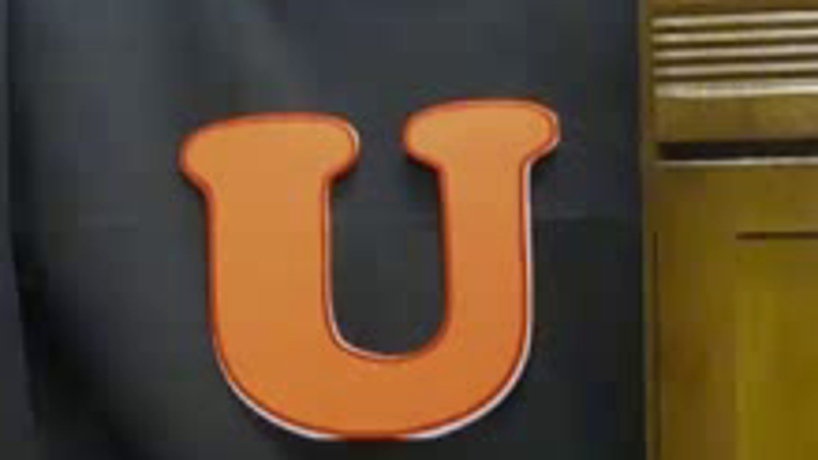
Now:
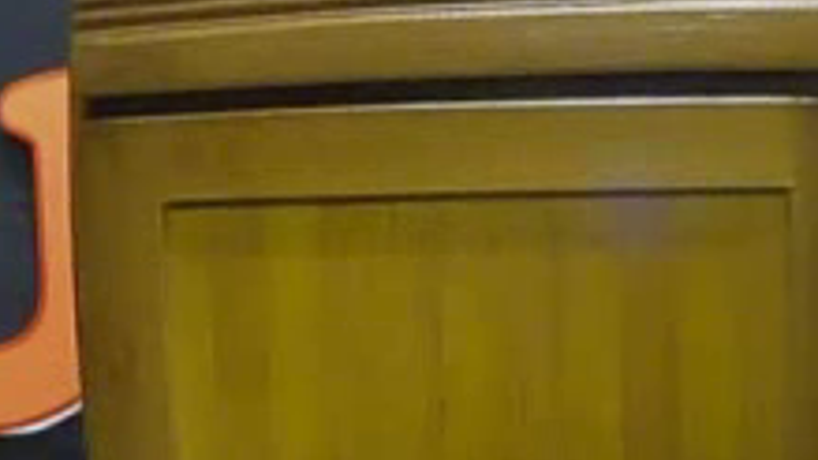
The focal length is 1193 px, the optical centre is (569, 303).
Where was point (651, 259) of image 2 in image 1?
out of view
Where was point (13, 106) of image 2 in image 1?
[419, 134]
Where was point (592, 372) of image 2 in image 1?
out of view
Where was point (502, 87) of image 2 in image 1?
out of view
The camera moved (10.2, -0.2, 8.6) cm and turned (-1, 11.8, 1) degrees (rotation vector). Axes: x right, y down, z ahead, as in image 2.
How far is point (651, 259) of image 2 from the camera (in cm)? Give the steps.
Same point in image 1: out of view, so can't triangulate
Depth by eye ≈ 37.6 cm
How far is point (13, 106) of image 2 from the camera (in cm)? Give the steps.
Same point in image 1: (419, 134)
Lens distortion: too large to triangulate
Depth by eye ≈ 79.0 cm
